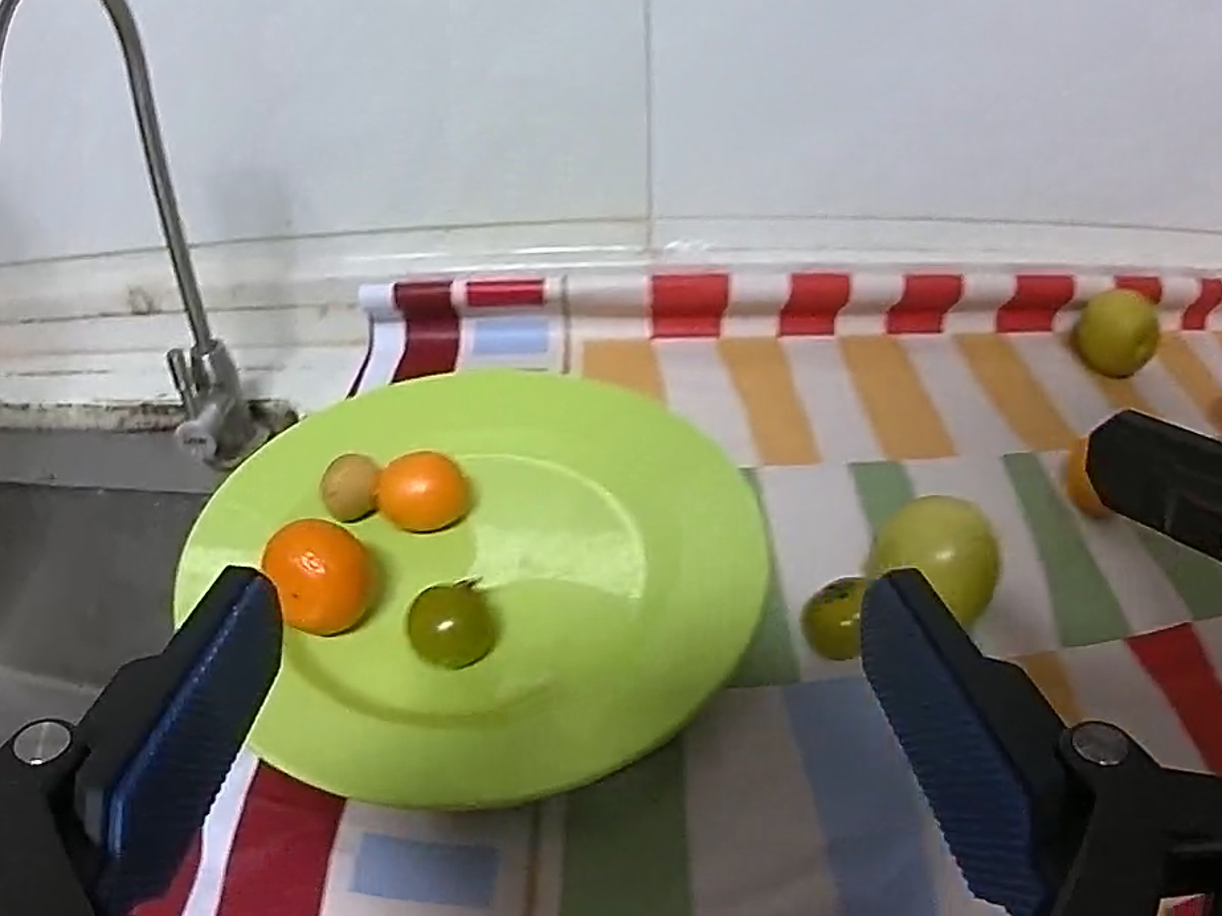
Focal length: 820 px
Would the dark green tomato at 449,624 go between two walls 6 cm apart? Yes
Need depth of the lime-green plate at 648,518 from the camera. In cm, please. 31.3 cm
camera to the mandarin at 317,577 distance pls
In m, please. 0.258 m
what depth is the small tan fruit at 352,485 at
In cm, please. 31.4 cm
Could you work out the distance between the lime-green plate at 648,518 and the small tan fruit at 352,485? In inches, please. 4.6 in
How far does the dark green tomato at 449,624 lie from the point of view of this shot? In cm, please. 25.1 cm
